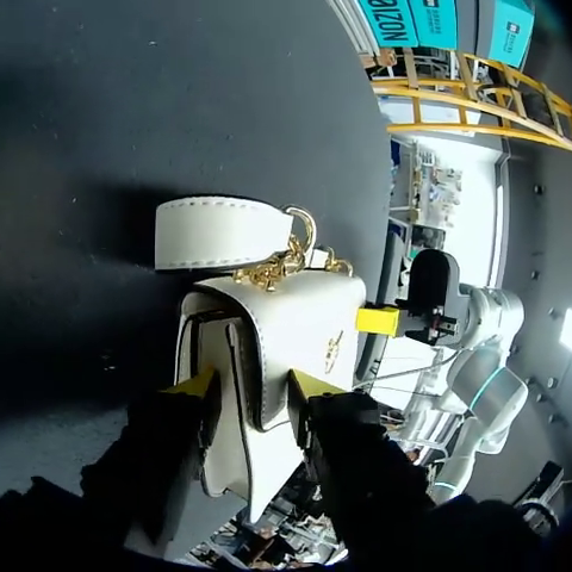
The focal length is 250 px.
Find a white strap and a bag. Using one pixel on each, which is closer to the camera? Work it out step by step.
White strap: at (201, 231), depth ≈ 7.5 cm
Bag: at (279, 312), depth ≈ 11.0 cm
Compare the depths: 7.5 < 11.0
Answer: white strap
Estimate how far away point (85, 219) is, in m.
0.07
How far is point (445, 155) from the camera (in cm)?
320.4
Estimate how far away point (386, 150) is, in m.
0.53
